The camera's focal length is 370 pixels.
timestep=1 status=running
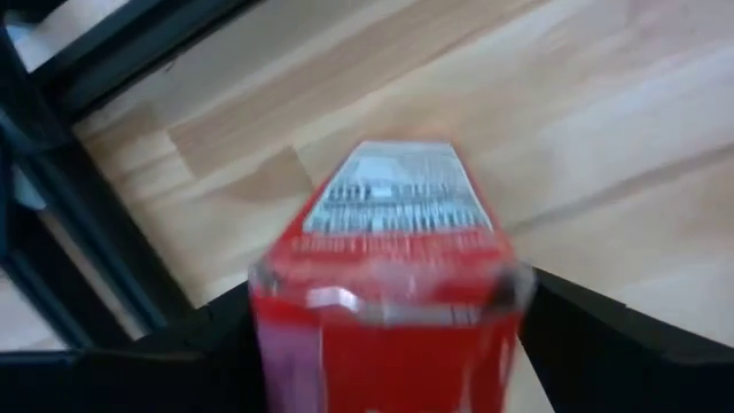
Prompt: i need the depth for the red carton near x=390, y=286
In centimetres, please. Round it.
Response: 5 centimetres

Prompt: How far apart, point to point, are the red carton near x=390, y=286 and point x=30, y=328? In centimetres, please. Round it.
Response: 26 centimetres

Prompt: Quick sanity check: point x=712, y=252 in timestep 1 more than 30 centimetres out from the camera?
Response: no

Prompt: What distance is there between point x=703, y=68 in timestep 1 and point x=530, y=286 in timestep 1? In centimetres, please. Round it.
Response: 12 centimetres

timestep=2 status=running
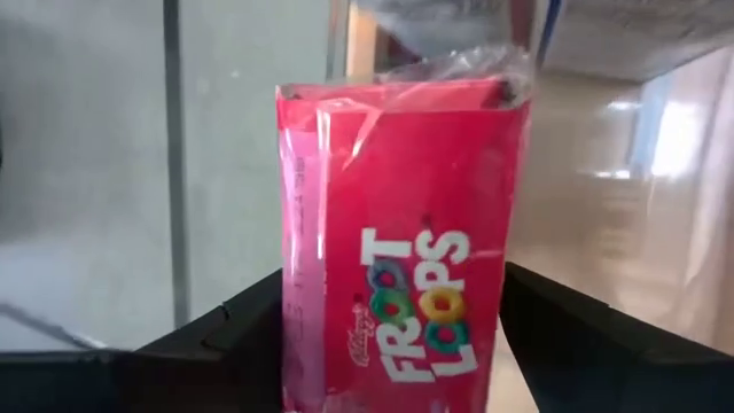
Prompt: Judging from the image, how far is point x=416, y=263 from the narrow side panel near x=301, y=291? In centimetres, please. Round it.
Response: 2 centimetres

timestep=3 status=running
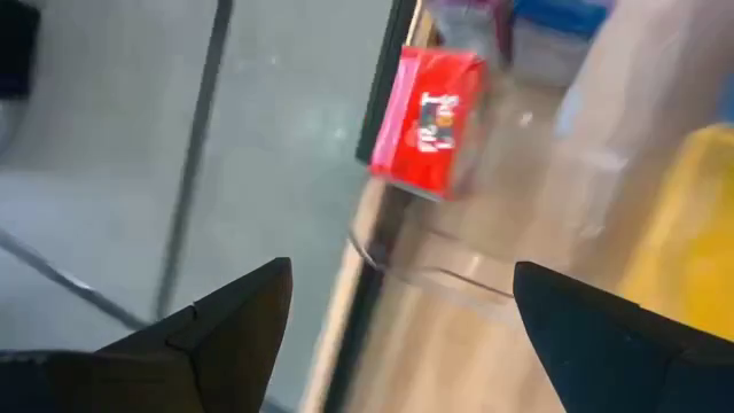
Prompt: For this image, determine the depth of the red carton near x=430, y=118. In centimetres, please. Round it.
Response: 17 centimetres

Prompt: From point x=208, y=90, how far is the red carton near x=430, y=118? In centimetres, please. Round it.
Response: 150 centimetres

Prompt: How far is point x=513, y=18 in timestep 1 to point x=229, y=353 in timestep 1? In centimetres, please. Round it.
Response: 15 centimetres

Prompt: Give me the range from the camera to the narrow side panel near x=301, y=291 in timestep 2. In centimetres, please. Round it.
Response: 7 centimetres

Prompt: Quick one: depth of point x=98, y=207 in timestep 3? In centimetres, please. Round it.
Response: 173 centimetres

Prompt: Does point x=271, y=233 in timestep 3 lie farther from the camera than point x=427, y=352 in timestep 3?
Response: yes

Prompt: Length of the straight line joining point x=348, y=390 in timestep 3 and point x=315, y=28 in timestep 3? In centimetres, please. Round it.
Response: 121 centimetres

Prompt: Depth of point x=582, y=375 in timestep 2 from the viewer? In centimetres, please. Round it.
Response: 7 centimetres

